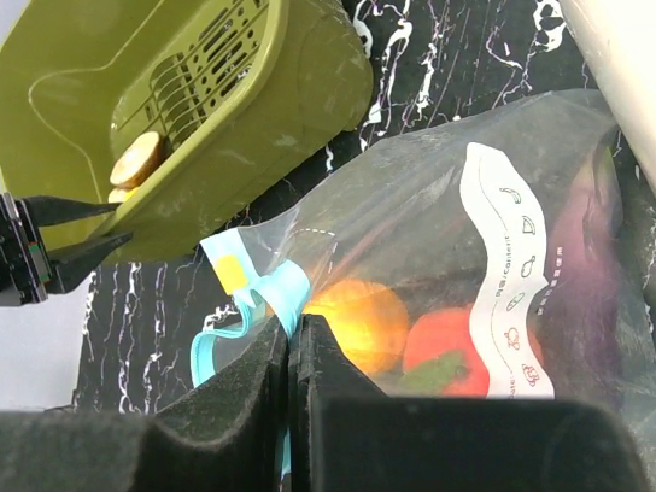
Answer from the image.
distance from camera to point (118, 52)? 0.592 m
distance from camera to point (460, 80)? 0.442 m
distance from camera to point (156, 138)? 0.552 m
